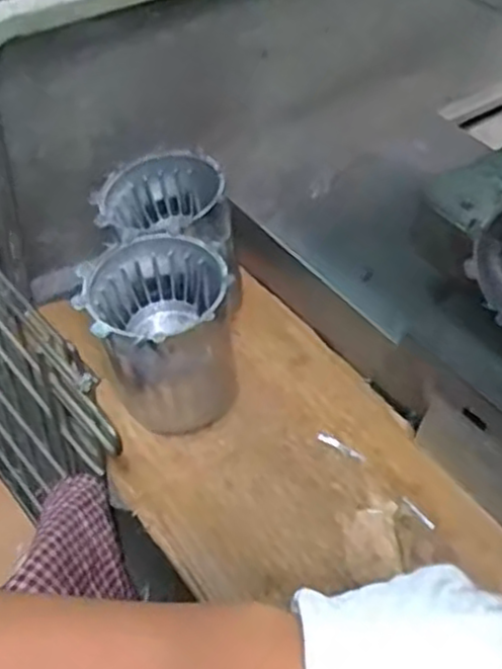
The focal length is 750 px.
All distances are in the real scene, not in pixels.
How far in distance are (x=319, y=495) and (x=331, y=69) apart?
417mm

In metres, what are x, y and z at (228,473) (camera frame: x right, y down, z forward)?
(-0.016, 0.099, 0.527)

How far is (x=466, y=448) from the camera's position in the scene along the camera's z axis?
0.520 m

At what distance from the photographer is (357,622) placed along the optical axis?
0.348 m

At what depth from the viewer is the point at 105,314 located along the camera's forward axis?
509 mm

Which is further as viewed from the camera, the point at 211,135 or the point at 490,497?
the point at 211,135

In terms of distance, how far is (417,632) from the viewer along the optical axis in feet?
1.114

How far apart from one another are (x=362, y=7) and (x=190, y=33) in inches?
7.69

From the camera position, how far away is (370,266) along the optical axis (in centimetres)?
59.8

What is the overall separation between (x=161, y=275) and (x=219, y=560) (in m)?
0.202

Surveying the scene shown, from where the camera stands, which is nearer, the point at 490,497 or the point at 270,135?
the point at 490,497

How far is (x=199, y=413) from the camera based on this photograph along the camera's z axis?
0.539 meters

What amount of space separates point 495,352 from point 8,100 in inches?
14.27

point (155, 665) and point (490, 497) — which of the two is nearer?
point (155, 665)

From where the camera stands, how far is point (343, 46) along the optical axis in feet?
2.351

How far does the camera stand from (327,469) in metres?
0.535

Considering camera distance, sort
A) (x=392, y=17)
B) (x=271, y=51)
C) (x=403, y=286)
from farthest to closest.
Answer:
(x=392, y=17) → (x=271, y=51) → (x=403, y=286)

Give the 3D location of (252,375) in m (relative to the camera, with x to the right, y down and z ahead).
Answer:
(0.001, 0.033, 0.585)

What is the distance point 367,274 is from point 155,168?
0.184 m

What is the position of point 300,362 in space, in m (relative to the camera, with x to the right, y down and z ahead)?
(0.038, 0.023, 0.595)

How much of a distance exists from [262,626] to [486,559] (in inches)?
8.80

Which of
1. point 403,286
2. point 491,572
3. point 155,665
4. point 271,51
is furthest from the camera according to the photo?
point 271,51

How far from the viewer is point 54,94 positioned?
53.7 cm
